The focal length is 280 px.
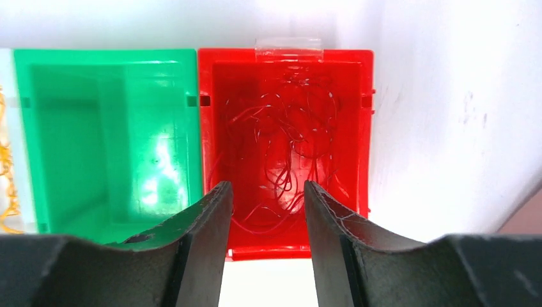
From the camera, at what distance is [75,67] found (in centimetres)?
19.4

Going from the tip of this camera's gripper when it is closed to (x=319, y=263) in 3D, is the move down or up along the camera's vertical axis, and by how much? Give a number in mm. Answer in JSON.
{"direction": "down", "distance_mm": 26}

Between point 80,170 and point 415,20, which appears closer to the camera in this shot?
point 80,170

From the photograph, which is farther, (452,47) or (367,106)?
(452,47)

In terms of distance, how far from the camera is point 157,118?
10.36 inches

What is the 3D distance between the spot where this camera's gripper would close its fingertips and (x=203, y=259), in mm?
67

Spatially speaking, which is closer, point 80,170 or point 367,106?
point 367,106

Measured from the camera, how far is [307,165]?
10.67 inches

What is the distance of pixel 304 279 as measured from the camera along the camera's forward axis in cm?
29.4

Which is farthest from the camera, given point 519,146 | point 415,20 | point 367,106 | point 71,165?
point 519,146

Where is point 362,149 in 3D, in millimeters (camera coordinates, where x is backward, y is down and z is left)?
(-197, -4, -66)

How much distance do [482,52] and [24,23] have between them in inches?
16.80

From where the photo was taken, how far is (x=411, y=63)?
0.26 meters

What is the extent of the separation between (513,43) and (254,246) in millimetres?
311

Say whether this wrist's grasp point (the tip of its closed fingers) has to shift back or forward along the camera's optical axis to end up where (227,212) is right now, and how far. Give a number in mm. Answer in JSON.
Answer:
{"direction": "back", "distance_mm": 20}

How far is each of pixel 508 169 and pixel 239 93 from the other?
0.28 m

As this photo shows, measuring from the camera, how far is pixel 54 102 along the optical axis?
0.673 ft

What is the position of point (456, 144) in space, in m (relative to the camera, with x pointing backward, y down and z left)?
(-0.276, -0.010, -0.188)

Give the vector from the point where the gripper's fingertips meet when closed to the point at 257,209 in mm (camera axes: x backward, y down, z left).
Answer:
(-129, 38, 11)

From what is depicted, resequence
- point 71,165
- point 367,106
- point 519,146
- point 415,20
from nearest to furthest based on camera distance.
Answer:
point 367,106 → point 71,165 → point 415,20 → point 519,146

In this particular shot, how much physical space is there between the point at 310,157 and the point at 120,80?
19.3 centimetres

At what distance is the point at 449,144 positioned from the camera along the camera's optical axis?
276mm

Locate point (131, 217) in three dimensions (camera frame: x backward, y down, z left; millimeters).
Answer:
(-278, 63, 139)

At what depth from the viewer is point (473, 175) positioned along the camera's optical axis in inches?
11.07

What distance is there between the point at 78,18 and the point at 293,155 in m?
0.23

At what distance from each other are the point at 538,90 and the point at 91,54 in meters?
0.39

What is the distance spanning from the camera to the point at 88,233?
245mm
